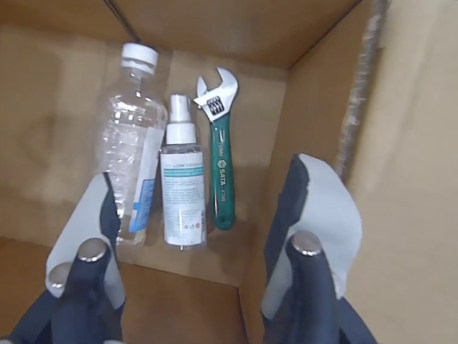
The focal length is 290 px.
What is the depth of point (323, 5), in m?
0.154
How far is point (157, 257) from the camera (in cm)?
30.5
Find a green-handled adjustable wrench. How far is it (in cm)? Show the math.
Position in the image: (216, 102)
Endpoints: (213, 218), (216, 87)
Size in pixels = sqrt((216 - 213)^2 + (218 - 87)^2) = 131 px
Actual size: about 12.8 cm
Distance from the camera = focal length * actual size / size in pixels = 290 * 12.8 / 131 = 28.3 cm
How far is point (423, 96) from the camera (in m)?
0.117
